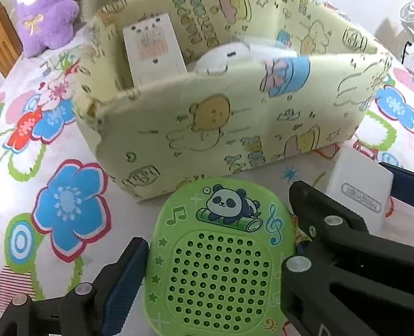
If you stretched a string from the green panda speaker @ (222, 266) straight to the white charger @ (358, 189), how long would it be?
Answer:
about 8.1 centimeters
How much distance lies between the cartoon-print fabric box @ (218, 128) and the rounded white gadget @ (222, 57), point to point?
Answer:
about 8.0 centimeters
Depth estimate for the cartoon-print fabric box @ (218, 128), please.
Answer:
about 12.4 centimeters
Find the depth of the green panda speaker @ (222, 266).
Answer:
about 10.7 centimeters
